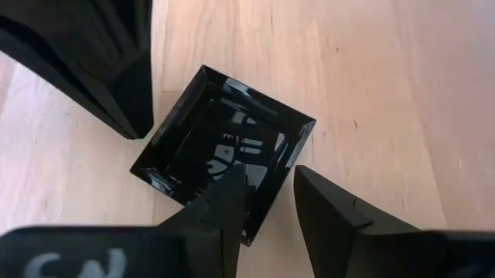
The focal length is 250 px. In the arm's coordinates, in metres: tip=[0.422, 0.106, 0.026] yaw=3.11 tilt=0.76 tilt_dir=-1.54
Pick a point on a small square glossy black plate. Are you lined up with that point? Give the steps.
Small square glossy black plate: at (224, 151)
Where the gripper would land if it went straight down: (269, 189)
Error right in the image ≈ -0.022 m
Error up in the image ≈ 0.018 m
Image right, in the arm's axes = (cos(yaw), sin(yaw)) = (cos(3.11), sin(3.11)) = (-1.000, 0.032)
Image up, in the arm's axes = (-sin(yaw), cos(yaw)) = (-0.032, -1.000)
Move = error right × image right + error up × image up = -0.022 × (-1.000, 0.032) + 0.018 × (-0.032, -1.000) = (0.021, -0.019) m
New position = tip + move = (0.422, 0.106) + (0.021, -0.019) = (0.443, 0.087) m
Length of the move = √(0.021² + (-0.019)²) = 0.028 m
Lined up (within 0.02 m)? 0.028 ≥ 0.02, so no
